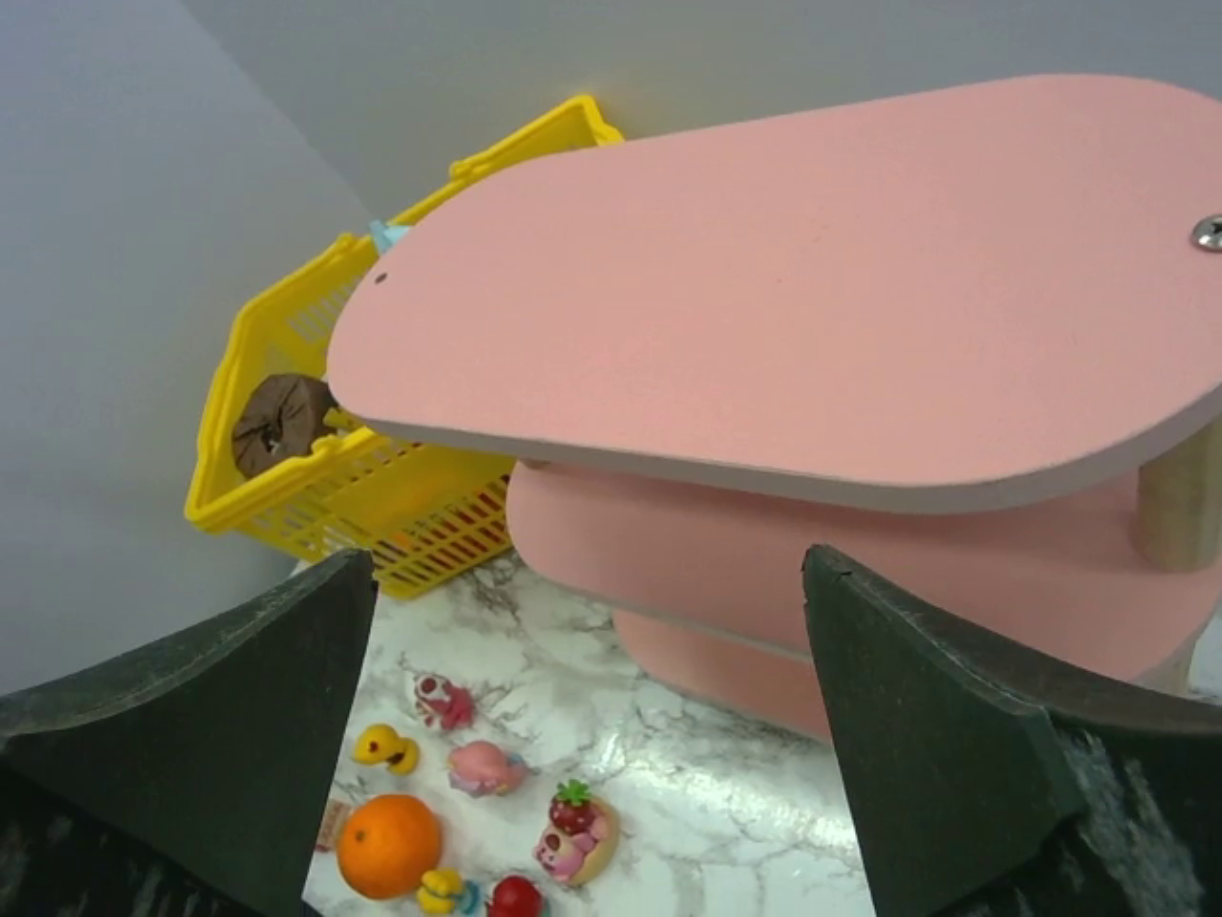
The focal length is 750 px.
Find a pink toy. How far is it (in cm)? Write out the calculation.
Location: (482, 768)
Edges: (449, 770), (526, 764)
Size in the image = √((526 - 449)² + (770 - 764)²) = 77 px
Physical size ≈ 6.4 cm
Distance from the camera = focal length × physical size / size in the image = 750 × 6.4 / 77 = 62.3 cm
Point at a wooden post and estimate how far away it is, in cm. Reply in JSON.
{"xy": [1177, 535], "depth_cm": 28.7}
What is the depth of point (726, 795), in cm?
52.8
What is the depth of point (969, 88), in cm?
27.6
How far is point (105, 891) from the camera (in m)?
0.072
